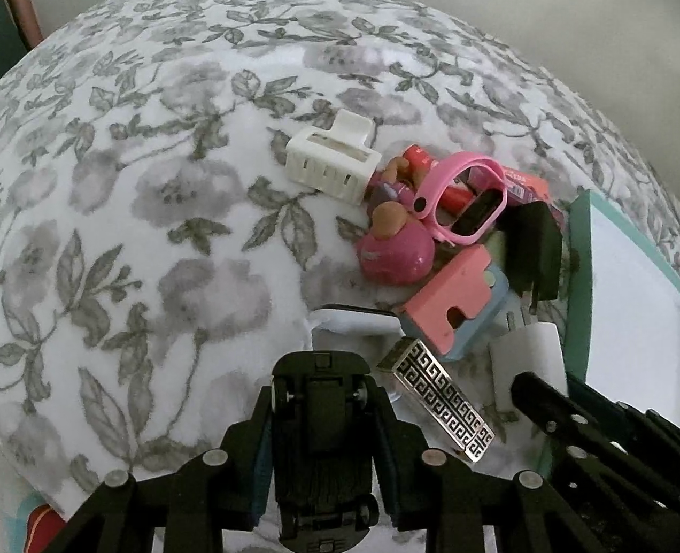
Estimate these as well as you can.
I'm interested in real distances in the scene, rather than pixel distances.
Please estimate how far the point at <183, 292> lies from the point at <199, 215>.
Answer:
5.0 centimetres.
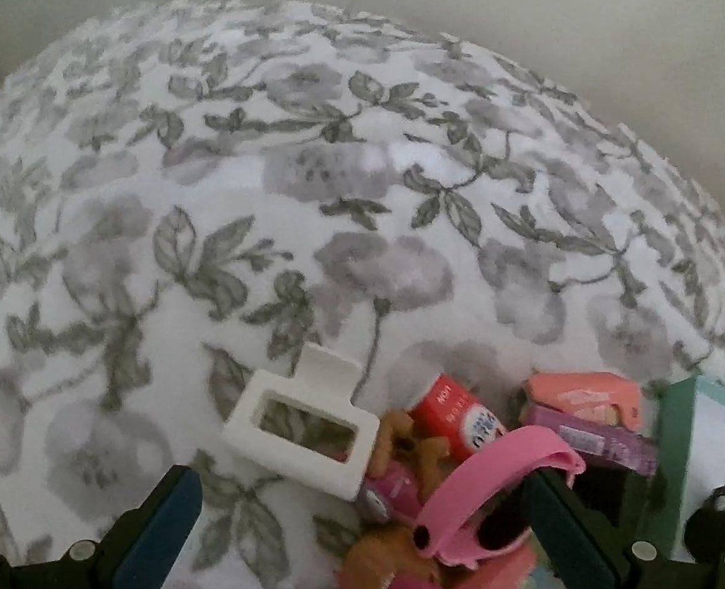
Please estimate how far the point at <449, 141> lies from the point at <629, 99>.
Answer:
30.1 centimetres.
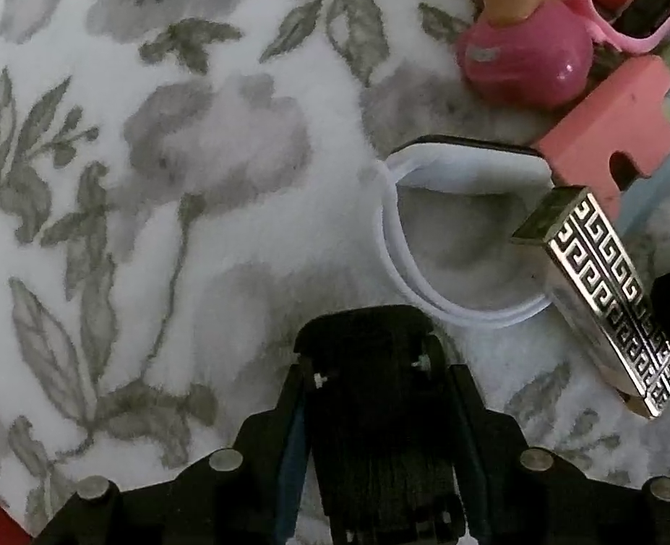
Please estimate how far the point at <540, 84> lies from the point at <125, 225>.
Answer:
13.4 centimetres.
